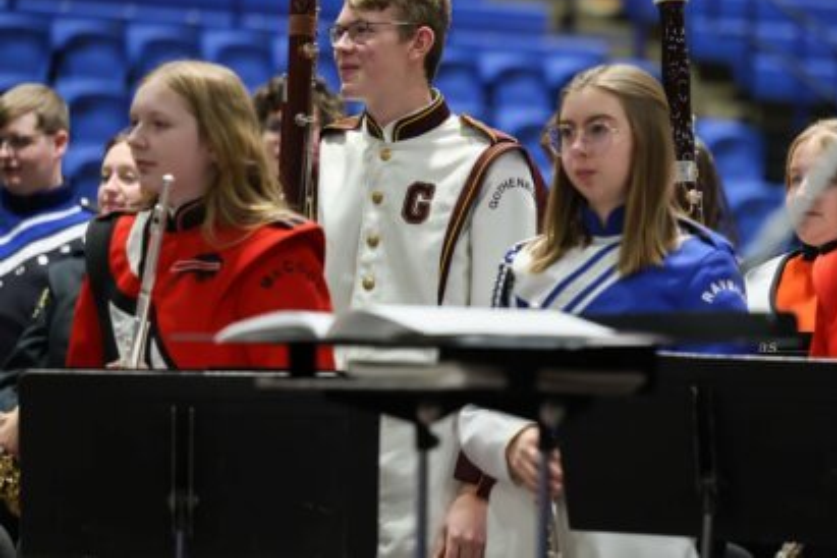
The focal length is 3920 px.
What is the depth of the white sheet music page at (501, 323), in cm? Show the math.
Opposite edges: (377, 320), (601, 326)
Real span ~ 29.9 cm
Apparent span = sqrt((601 - 377)**2 + (326 - 320)**2) = 224 px
Distance from the camera = focal length * real span / apparent span = 3920 * 29.9 / 224 = 523.2 cm
